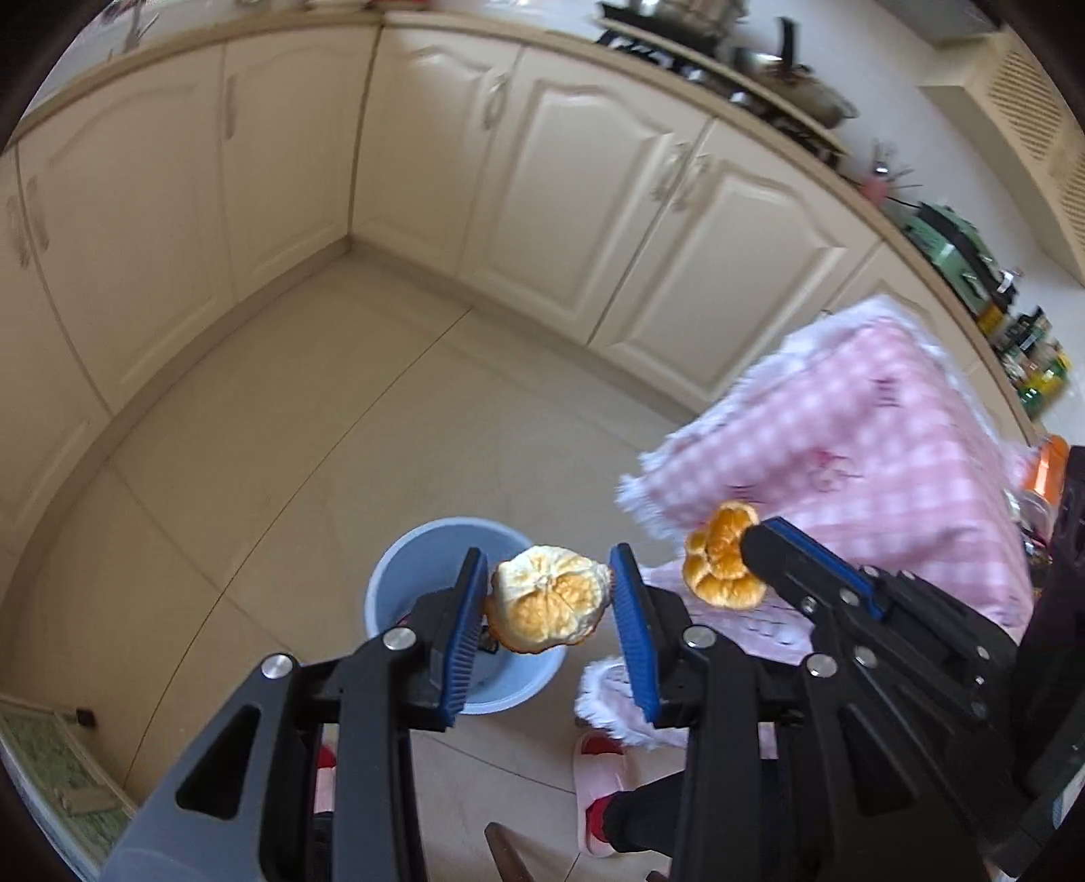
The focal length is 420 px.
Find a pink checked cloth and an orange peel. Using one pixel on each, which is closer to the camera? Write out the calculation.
Pink checked cloth: pixel (869, 442), depth ≈ 22.1 cm
Orange peel: pixel (550, 601), depth ≈ 11.1 cm
Comparison: 11.1 < 22.1
Closer to the camera: orange peel
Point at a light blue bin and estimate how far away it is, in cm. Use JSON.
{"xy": [407, 577], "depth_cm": 53.6}
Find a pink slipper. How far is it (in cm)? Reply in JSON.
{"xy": [597, 767], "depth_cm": 56.2}
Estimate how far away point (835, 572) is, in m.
0.106
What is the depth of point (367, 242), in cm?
105.8
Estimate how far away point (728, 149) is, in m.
0.575
